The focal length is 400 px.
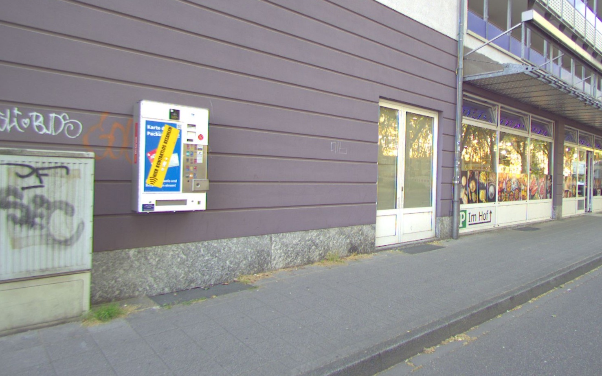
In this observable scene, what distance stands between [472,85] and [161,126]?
6.77m

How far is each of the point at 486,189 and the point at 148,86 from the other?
7.73 meters

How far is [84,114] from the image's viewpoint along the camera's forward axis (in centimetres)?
384

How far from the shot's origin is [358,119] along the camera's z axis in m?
6.12

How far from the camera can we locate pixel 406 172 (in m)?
7.19

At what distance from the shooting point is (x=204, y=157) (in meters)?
4.25

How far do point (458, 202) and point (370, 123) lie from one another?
288 centimetres

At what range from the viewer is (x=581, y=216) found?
12.5m

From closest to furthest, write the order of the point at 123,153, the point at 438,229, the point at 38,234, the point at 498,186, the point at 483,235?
the point at 38,234
the point at 123,153
the point at 438,229
the point at 483,235
the point at 498,186

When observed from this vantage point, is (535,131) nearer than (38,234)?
No

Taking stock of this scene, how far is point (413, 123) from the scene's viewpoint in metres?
7.32

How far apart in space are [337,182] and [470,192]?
4.21 metres

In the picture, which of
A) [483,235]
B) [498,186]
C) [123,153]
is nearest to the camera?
[123,153]

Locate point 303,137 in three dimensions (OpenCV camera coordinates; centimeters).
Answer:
(4, -66, 547)

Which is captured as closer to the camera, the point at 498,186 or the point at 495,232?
the point at 495,232

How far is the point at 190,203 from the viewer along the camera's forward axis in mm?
4215

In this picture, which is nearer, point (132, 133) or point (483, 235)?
point (132, 133)

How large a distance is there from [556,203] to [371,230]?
882 cm

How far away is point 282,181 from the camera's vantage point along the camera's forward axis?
17.3 feet

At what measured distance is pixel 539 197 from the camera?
11.2m

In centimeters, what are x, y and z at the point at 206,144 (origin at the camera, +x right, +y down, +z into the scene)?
(-97, -44, 428)

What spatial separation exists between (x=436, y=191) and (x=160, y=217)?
17.7ft

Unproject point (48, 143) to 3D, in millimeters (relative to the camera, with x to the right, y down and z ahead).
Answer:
(-2182, -378, 3674)
